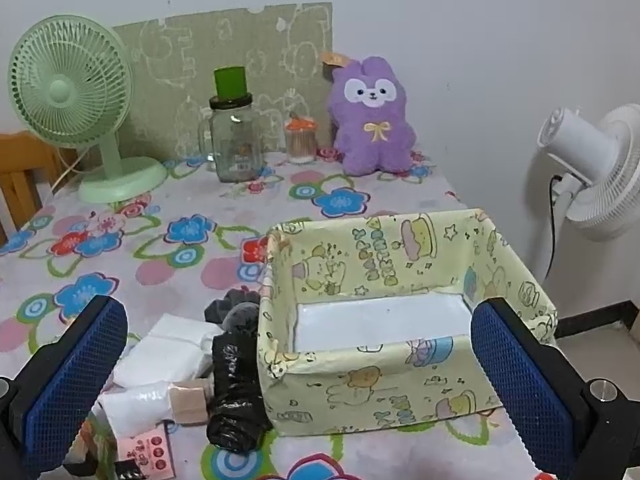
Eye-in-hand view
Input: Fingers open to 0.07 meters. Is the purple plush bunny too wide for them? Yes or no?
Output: yes
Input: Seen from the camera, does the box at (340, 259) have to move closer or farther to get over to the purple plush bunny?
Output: farther
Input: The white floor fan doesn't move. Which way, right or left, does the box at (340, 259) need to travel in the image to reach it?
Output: right
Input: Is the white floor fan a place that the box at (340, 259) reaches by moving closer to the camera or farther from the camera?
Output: farther
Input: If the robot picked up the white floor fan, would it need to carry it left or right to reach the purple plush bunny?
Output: left
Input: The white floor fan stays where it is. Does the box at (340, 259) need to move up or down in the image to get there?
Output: up
